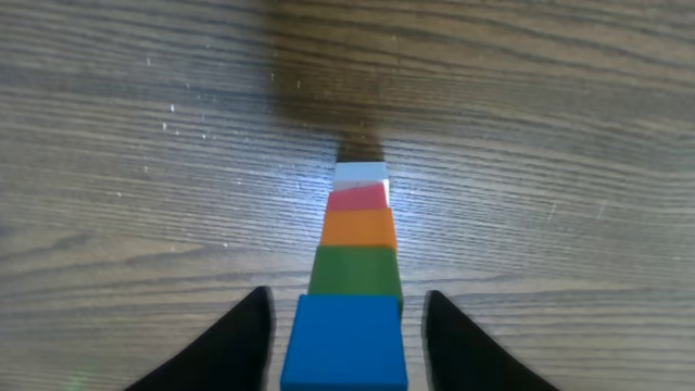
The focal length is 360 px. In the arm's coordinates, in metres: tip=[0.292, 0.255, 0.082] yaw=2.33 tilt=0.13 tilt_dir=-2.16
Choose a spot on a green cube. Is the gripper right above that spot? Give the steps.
Green cube: pixel (353, 270)
Spot straight below the gripper: (354, 189)
Offset right in the picture ~ 0.001 m
Offset up in the picture ~ 0.006 m (measured in the arm's xy plane; from this camera angle, the point appears below the landing spot)
Picture right, in the arm's axes = (cos(yaw), sin(yaw)) = (cos(2.33), sin(2.33)) = (-0.688, 0.725)
Picture up, in the arm's axes = (-sin(yaw), cos(yaw)) = (-0.725, -0.688)
Move = offset right * picture right + offset up * picture up = 0.001 * (-0.688, 0.725) + 0.006 * (-0.725, -0.688) = (-0.005, -0.003) m
New position = tip + move = (0.292, 0.255) + (-0.005, -0.003) = (0.287, 0.252) m
Distance to move = sqrt((-0.005)**2 + (-0.003)**2) = 0.006 m
Lined up (within 0.02 m)? 0.006 < 0.02, so yes
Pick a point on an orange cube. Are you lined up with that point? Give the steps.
Orange cube: pixel (358, 227)
Spot straight below the gripper: (354, 189)
Offset right in the picture ~ 0.002 m
Offset up in the picture ~ 0.009 m (measured in the arm's xy plane; from this camera angle, the point appears below the landing spot)
Picture right, in the arm's axes = (cos(yaw), sin(yaw)) = (cos(2.33), sin(2.33)) = (-0.688, 0.725)
Picture up, in the arm's axes = (-sin(yaw), cos(yaw)) = (-0.725, -0.688)
Move = offset right * picture right + offset up * picture up = 0.002 * (-0.688, 0.725) + 0.009 * (-0.725, -0.688) = (-0.008, -0.005) m
New position = tip + move = (0.292, 0.255) + (-0.008, -0.005) = (0.284, 0.250) m
Distance to move = sqrt((-0.008)**2 + (-0.005)**2) = 0.009 m
Lined up (within 0.02 m)? 0.009 < 0.02, so yes
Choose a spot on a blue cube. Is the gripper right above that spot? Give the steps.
Blue cube: pixel (346, 342)
Spot straight below the gripper: (354, 189)
Offset right in the picture ~ 0.000 m
Offset up in the picture ~ 0.007 m (measured in the arm's xy plane; from this camera angle, the point appears below the landing spot)
Picture right, in the arm's axes = (cos(yaw), sin(yaw)) = (cos(2.33), sin(2.33)) = (-0.688, 0.725)
Picture up, in the arm's axes = (-sin(yaw), cos(yaw)) = (-0.725, -0.688)
Move = offset right * picture right + offset up * picture up = 0.000 * (-0.688, 0.725) + 0.007 * (-0.725, -0.688) = (-0.005, -0.005) m
New position = tip + move = (0.292, 0.255) + (-0.005, -0.005) = (0.287, 0.250) m
Distance to move = sqrt((-0.005)**2 + (-0.005)**2) = 0.007 m
Lined up (within 0.02 m)? 0.007 < 0.02, so yes
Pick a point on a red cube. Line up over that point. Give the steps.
Red cube: pixel (358, 196)
Spot straight below the gripper: (354, 189)
Offset right in the picture ~ 0.002 m
Offset up in the picture ~ 0.012 m
Picture right, in the arm's axes = (cos(yaw), sin(yaw)) = (cos(2.33), sin(2.33)) = (-0.688, 0.725)
Picture up, in the arm's axes = (-sin(yaw), cos(yaw)) = (-0.725, -0.688)
Move = offset right * picture right + offset up * picture up = 0.002 * (-0.688, 0.725) + 0.012 * (-0.725, -0.688) = (-0.010, -0.007) m
New position = tip + move = (0.292, 0.255) + (-0.010, -0.007) = (0.282, 0.248) m
Distance to move = sqrt((-0.010)**2 + (-0.007)**2) = 0.012 m
Lined up to begin with (within 0.02 m)? 0.012 < 0.02, so yes
